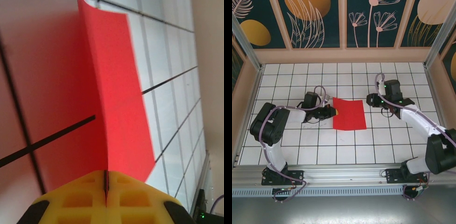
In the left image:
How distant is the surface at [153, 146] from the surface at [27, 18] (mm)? Straight line: 212 millimeters.
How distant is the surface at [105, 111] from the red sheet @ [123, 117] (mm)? Straight line: 33 millimeters.
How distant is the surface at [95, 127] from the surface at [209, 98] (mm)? Straight line: 606 millimeters.
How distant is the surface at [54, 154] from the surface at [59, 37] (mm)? Straight line: 81 millimeters.
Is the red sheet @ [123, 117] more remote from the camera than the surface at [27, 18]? yep
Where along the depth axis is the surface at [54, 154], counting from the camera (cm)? The surface at [54, 154] sits about 11.9 centimeters away.
